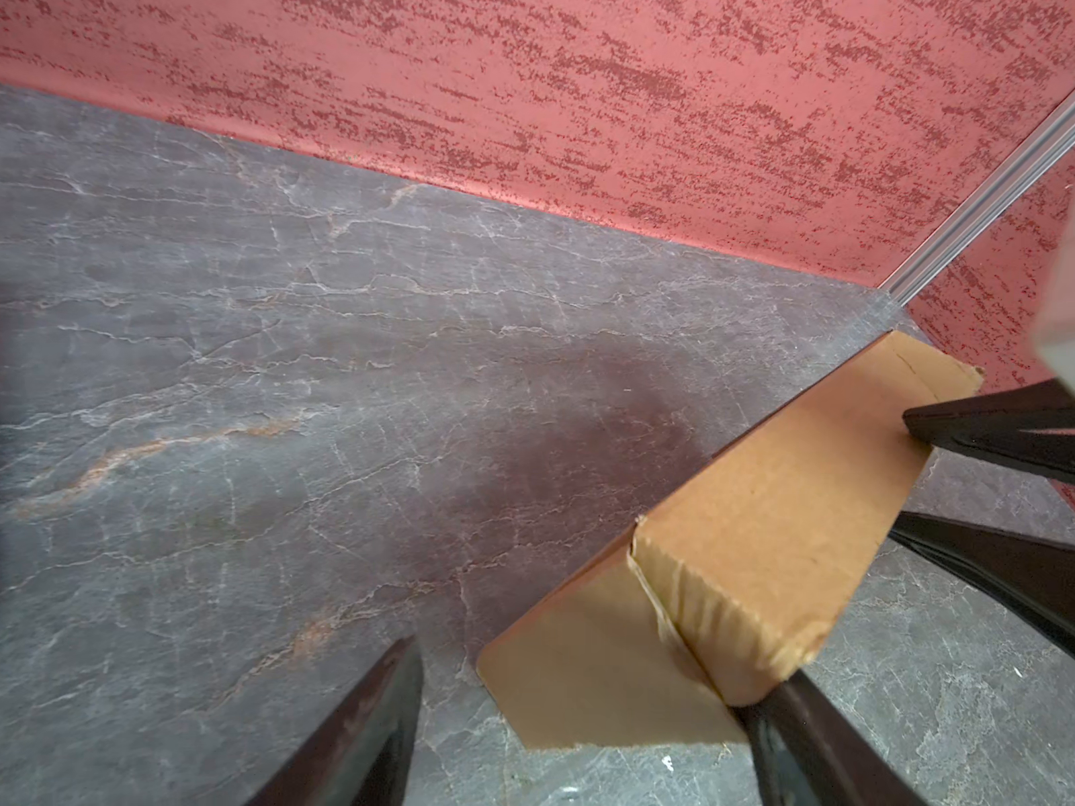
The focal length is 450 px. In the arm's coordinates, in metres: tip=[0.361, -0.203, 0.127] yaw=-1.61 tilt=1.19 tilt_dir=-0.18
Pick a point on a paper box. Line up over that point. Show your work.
Paper box: at (707, 602)
Spot straight below the gripper: (465, 736)
Offset right in the picture ≈ 0.020 m
Offset up in the picture ≈ 0.007 m
Picture right, in the arm's axes = (cos(yaw), sin(yaw)) = (cos(-1.61), sin(-1.61)) = (-0.039, -0.999)
Picture up, in the arm's axes = (-sin(yaw), cos(yaw)) = (0.999, -0.039)
Move = offset right × picture right + offset up × picture up = 0.020 × (-0.039, -0.999) + 0.007 × (0.999, -0.039) = (0.006, -0.020) m
Goal = tip + move = (0.361, -0.203) + (0.006, -0.020) = (0.367, -0.223) m
Distance to move = √(0.006² + (-0.020)²) = 0.021 m
Lined up to begin with (within 0.02 m)? 0.021 ≥ 0.02, so no
